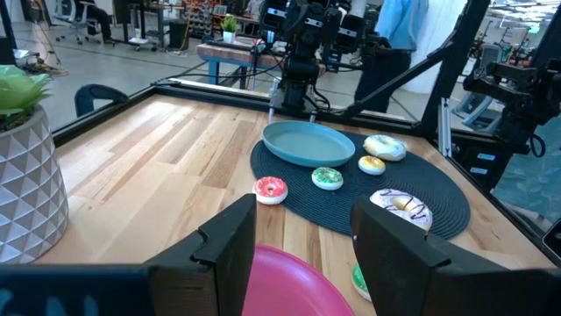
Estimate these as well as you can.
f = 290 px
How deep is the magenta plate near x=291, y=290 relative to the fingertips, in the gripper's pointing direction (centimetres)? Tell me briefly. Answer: 11.3 cm from the fingertips.
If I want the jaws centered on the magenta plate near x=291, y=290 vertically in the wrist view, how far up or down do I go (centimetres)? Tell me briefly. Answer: 15.2 cm down.
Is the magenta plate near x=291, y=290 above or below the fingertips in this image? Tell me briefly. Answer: The magenta plate near x=291, y=290 appears below the fingertips in the image.
